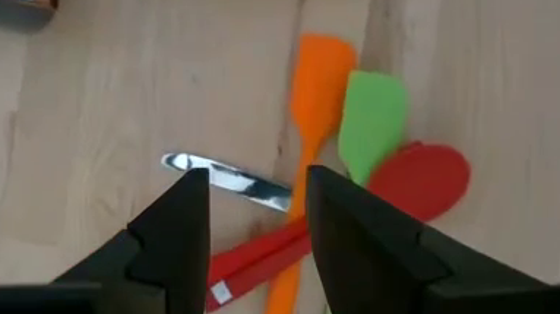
If the left and right halves of the photo were swapped, would the green spatula seen at (369, 124) end up in the left half?
yes

Would the green spatula seen at (369, 124) mostly fit inside a crop of the image's right half?
yes

